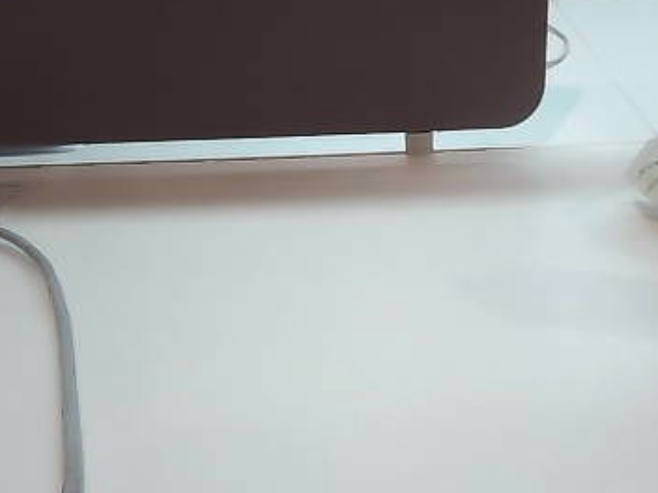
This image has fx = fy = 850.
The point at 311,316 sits 49 centimetres from the camera.
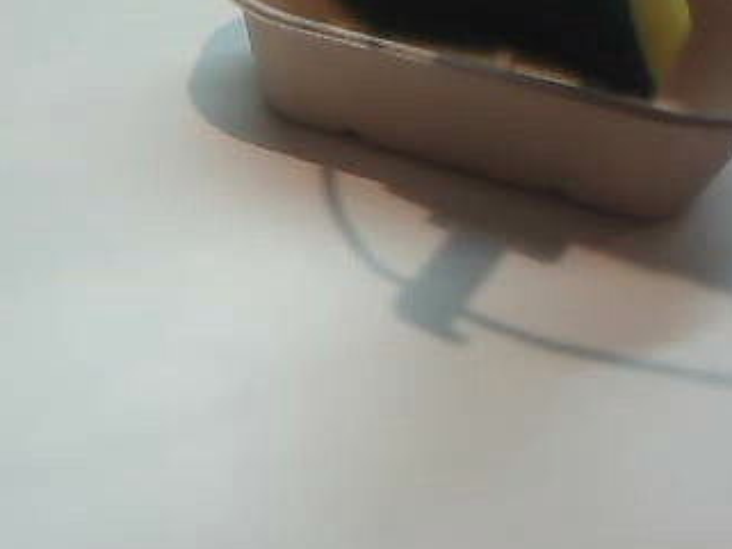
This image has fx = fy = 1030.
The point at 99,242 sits 30 centimetres from the camera.
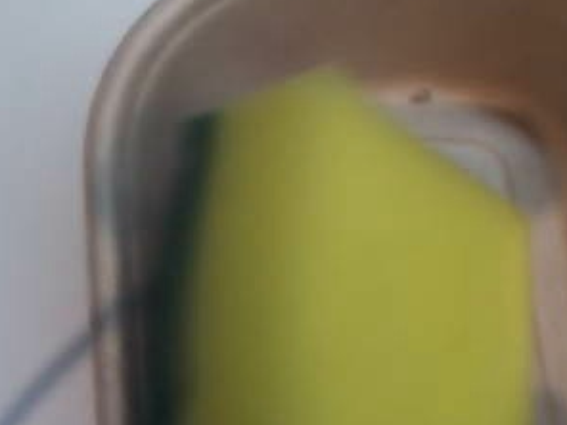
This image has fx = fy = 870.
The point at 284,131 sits 15 centimetres from the camera.
